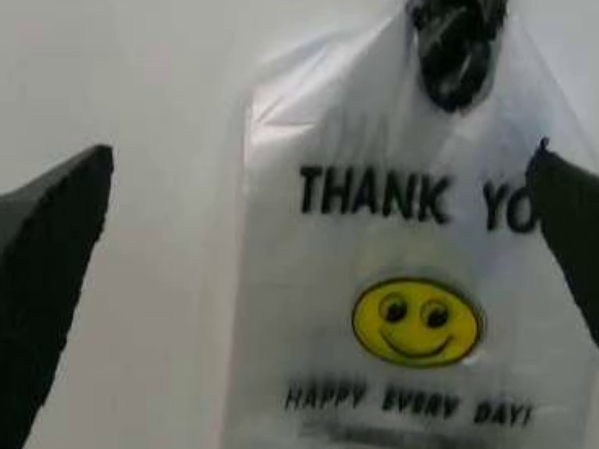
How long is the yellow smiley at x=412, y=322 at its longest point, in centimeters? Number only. 10.9
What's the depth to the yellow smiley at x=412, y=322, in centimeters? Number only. 45.2
